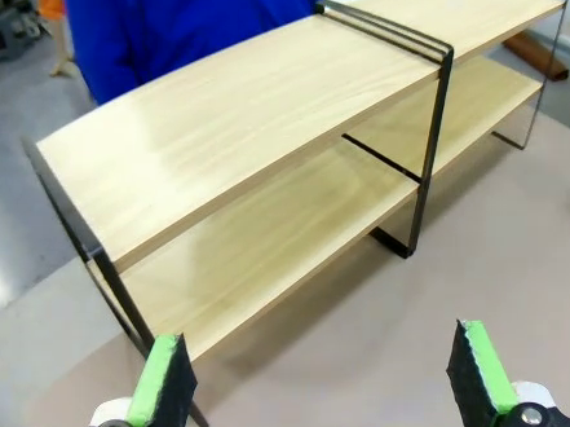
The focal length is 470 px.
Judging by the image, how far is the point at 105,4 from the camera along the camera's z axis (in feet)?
2.14

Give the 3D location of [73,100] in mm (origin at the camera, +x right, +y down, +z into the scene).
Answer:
(-1393, -737, 2801)

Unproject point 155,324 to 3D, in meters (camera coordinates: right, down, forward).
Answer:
(-0.142, 0.119, 0.488)

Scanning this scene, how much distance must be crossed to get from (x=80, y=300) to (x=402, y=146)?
1.49m

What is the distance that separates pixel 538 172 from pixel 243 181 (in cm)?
72.7

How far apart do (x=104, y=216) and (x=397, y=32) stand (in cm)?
37.9

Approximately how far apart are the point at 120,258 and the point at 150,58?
20.51 inches

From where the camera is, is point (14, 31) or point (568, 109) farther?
point (14, 31)

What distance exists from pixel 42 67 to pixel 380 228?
3409 millimetres

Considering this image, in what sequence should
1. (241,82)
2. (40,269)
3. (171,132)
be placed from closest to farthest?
(171,132), (241,82), (40,269)

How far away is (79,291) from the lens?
5.686ft

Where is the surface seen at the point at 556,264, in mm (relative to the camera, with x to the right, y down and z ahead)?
(456, 85, 696)

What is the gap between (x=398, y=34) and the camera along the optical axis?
0.51 m

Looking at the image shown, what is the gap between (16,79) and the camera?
3.15m

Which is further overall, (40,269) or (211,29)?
(40,269)

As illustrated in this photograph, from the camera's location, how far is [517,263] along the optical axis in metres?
0.70

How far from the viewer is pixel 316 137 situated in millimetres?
401

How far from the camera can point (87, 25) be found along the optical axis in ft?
2.16

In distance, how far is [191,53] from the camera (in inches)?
29.62

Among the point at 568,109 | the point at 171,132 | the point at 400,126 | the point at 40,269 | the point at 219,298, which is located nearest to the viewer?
the point at 171,132

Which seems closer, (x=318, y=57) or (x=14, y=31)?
(x=318, y=57)

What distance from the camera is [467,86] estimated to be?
777mm

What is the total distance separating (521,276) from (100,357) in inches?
26.11
